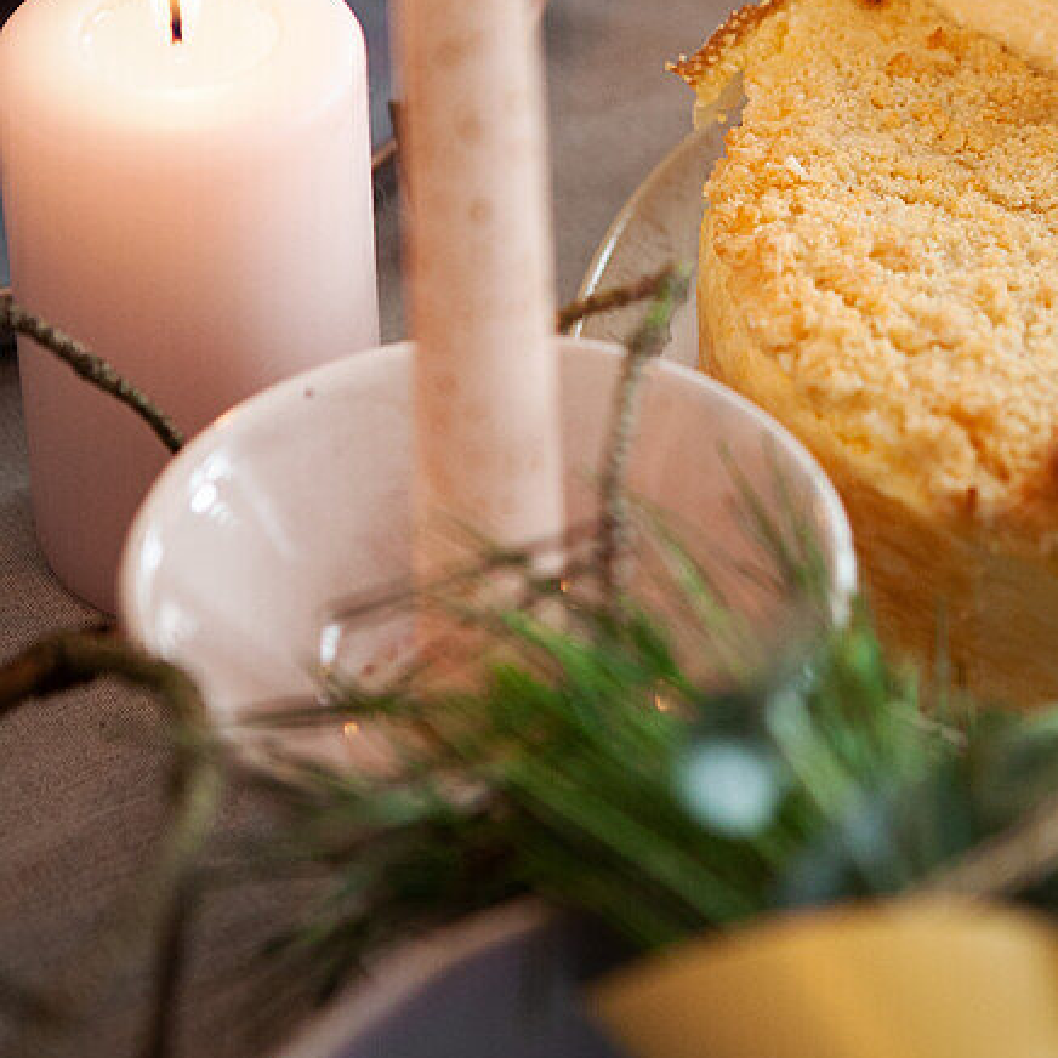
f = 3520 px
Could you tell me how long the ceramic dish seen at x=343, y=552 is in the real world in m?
about 0.092 meters
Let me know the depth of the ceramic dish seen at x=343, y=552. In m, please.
about 0.462 meters
